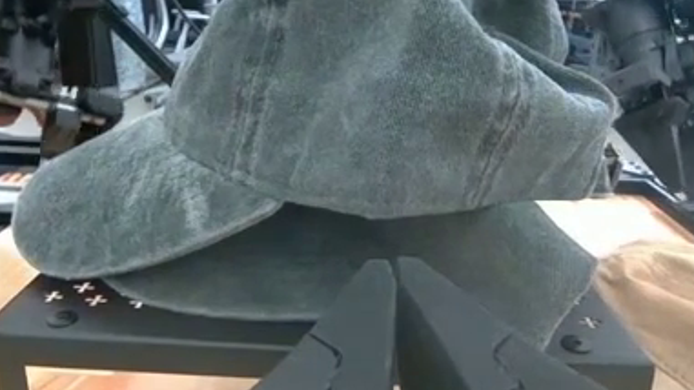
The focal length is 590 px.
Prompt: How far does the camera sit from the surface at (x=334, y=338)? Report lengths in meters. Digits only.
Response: 0.073

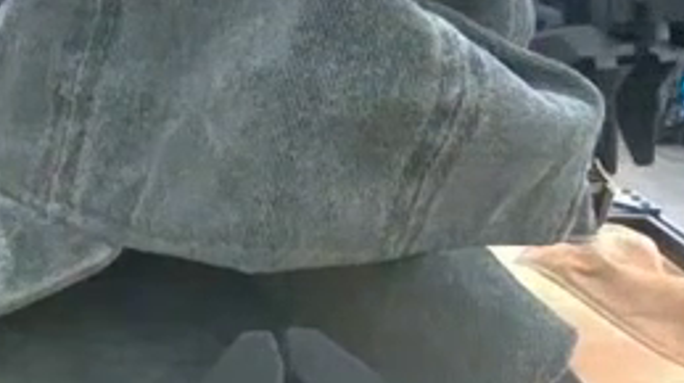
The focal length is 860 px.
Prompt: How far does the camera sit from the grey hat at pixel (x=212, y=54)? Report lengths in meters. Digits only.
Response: 0.162

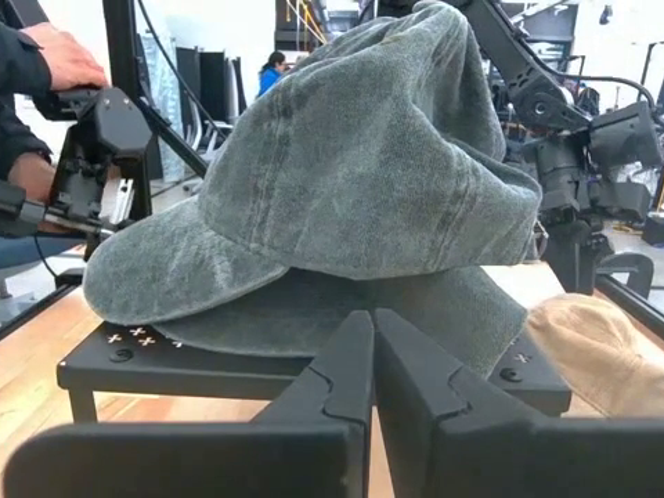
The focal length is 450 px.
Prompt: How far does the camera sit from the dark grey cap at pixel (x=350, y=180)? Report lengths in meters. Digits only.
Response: 0.160

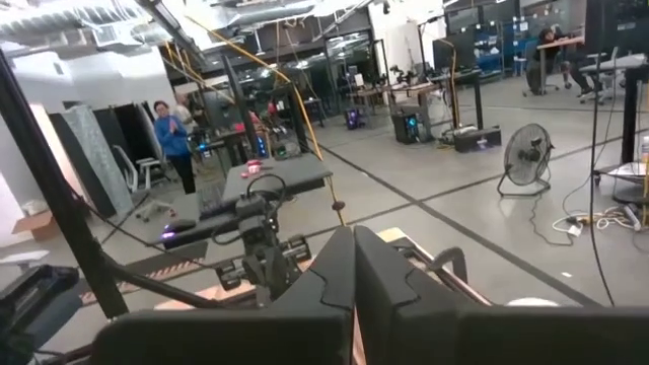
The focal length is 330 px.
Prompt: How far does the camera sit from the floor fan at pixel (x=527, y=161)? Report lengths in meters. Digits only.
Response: 2.912

